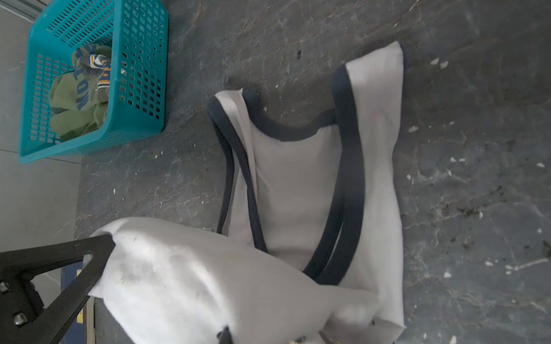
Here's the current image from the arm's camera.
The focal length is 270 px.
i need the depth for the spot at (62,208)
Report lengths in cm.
~55.4 cm
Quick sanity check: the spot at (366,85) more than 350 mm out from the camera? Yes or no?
No
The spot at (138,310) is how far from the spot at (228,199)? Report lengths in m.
~0.193 m
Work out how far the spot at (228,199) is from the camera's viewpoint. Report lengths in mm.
~325 mm
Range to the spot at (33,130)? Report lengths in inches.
~18.8 in
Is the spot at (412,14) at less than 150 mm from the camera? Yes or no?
No
